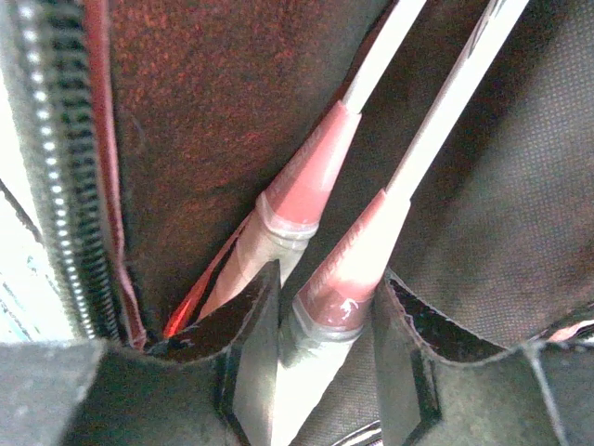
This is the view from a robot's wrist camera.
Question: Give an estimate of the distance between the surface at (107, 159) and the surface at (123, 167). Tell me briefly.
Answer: approx 6 millimeters

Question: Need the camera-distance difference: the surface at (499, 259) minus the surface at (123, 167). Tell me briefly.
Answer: About 71 millimeters.

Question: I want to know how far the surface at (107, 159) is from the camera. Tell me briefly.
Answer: It's roughly 79 millimeters from the lens.

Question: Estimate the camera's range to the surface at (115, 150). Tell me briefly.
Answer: Depth: 80 millimeters.

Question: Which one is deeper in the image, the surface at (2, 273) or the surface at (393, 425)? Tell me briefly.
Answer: Probably the surface at (2, 273).

